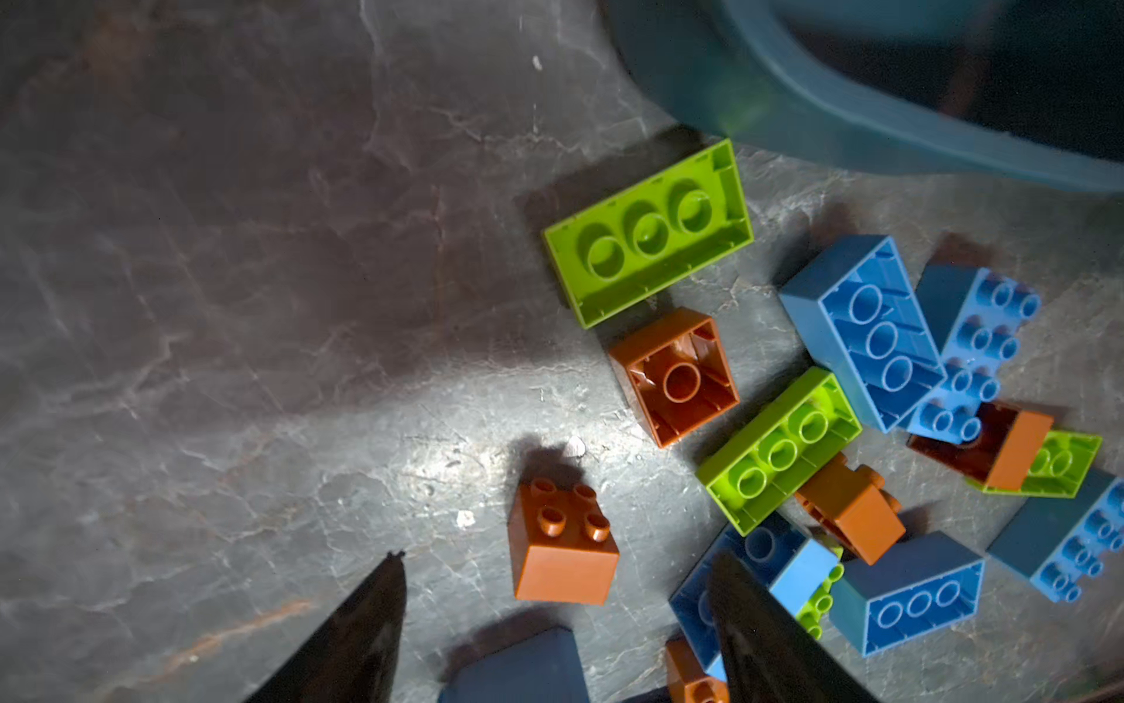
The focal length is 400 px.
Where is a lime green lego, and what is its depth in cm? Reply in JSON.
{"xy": [669, 225], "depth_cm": 13.3}
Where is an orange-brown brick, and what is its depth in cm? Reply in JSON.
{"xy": [564, 545], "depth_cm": 12.7}
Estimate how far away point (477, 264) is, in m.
0.13
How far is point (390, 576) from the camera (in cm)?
8.6
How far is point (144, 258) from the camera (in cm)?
11.2
